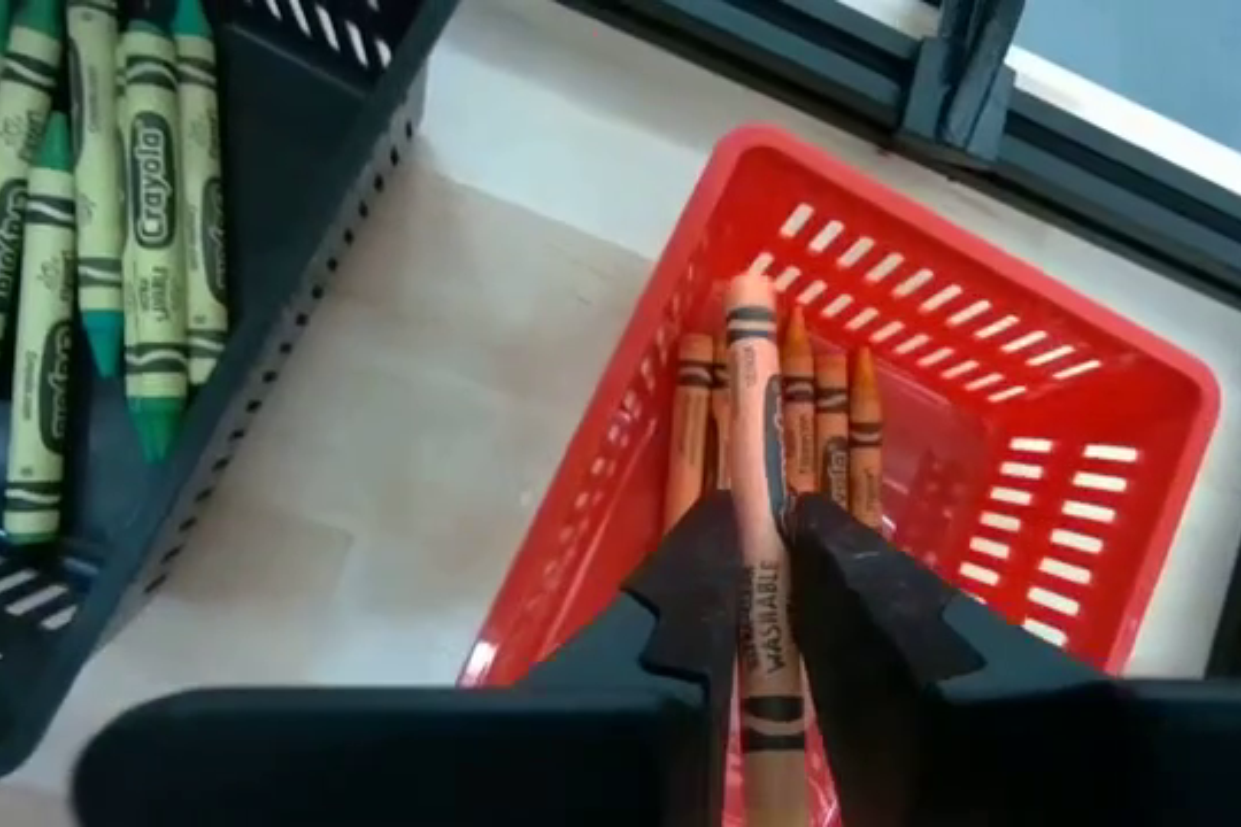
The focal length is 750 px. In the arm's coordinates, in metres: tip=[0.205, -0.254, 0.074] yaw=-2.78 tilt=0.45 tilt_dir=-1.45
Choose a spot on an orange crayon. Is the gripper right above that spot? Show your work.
Orange crayon: pixel (771, 674)
Spot straight below the gripper: (707, 508)
Gap right in the image: about -0.005 m, ignoring height (the point only appears right of the landing spot because of the viewpoint)
Gap up in the image: about -0.015 m
Image right, in the arm's axes = (cos(yaw), sin(yaw)) = (cos(-2.78), sin(-2.78)) = (-0.935, -0.354)
Image up, in the arm's axes = (-sin(yaw), cos(yaw)) = (0.354, -0.935)
Move = gap right * image right + gap up * image up = -0.005 * (-0.935, -0.354) + (-0.015) * (0.354, -0.935) = (-0.001, 0.016) m
Goal = tip + move = (0.205, -0.254) + (-0.001, 0.016) = (0.204, -0.238) m
Distance to move = sqrt((-0.001)^2 + 0.016^2) = 0.016 m
Lined up (within 0.02 m)? 0.016 < 0.02, so yes
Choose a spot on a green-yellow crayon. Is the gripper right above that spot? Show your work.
Green-yellow crayon: pixel (47, 295)
Spot straight below the gripper: (707, 508)
Gap right in the image: about -0.145 m
Gap up in the image: about 0.046 m
Image right, in the arm's axes = (cos(yaw), sin(yaw)) = (cos(-2.78), sin(-2.78)) = (-0.935, -0.354)
Image up, in the arm's axes = (-sin(yaw), cos(yaw)) = (0.354, -0.935)
Move = gap right * image right + gap up * image up = -0.145 * (-0.935, -0.354) + 0.046 * (0.354, -0.935) = (0.152, 0.008) m
Goal = tip + move = (0.205, -0.254) + (0.152, 0.008) = (0.357, -0.246) m
Distance to move = sqrt(0.152^2 + 0.008^2) = 0.152 m
Lined up (within 0.02 m)? 0.152 >= 0.02, so no
